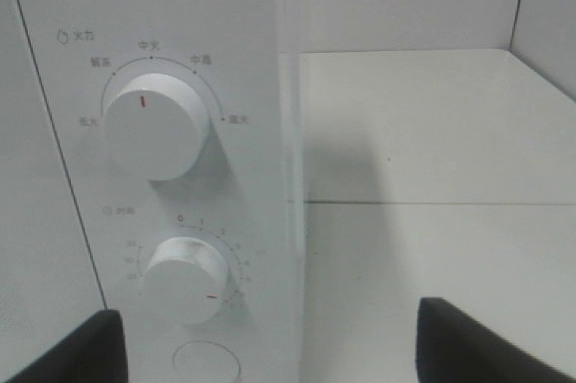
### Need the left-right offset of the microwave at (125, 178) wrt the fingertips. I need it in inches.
left 2.2

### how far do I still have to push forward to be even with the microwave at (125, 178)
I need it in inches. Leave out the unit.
3.8

